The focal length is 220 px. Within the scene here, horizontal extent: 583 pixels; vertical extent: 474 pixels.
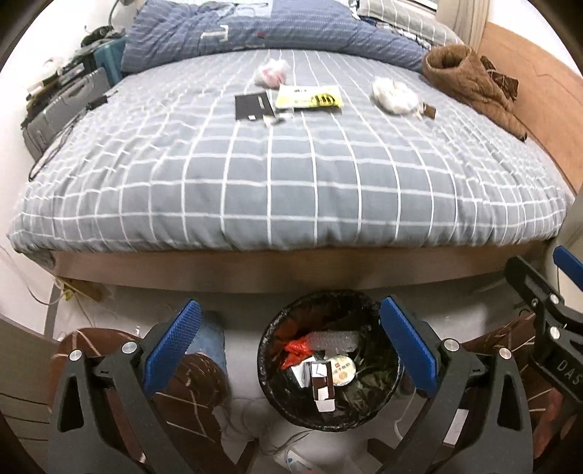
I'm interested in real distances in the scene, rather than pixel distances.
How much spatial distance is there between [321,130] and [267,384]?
0.413 m

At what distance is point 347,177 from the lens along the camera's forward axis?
0.231 m

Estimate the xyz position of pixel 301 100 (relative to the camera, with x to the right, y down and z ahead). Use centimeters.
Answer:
(2.0, -23.2, 32.1)

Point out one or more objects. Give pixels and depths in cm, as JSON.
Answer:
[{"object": "bin", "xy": [330, 368], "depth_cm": 40.4}]

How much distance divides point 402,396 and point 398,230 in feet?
2.003

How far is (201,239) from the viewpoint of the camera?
0.783 feet

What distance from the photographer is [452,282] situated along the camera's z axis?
2.288 ft

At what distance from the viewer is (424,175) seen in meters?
0.236

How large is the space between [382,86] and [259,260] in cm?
37.8

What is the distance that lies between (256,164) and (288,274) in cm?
18.7

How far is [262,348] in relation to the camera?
0.369 m

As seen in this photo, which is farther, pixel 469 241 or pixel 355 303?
pixel 355 303

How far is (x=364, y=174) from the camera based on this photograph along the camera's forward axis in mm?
232

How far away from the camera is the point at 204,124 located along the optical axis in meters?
0.280

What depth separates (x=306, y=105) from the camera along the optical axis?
311 mm

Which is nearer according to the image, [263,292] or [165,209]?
[165,209]

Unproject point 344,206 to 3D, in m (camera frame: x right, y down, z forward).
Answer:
(0.058, -0.035, 0.230)

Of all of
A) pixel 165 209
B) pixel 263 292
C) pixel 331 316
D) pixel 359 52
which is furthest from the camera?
pixel 359 52
